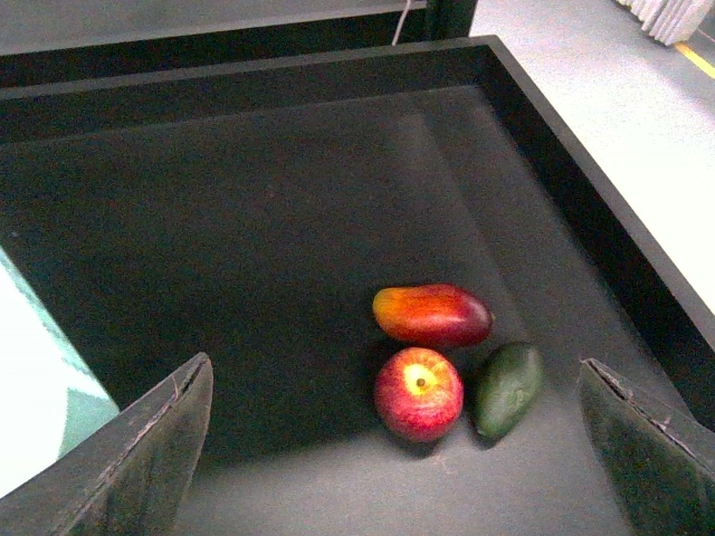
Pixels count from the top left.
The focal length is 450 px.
Operator: How long is the dark green avocado-like fruit at (504, 389) at its longest point?
a. 2.0cm
b. 9.8cm
c. 5.7cm
d. 3.4cm
Robot: b. 9.8cm
Operator: Of the two, the red apple at (419, 393) and the red-orange oblong fruit at (432, 314), which is closest to the camera?
a. the red-orange oblong fruit
b. the red apple
Robot: b. the red apple
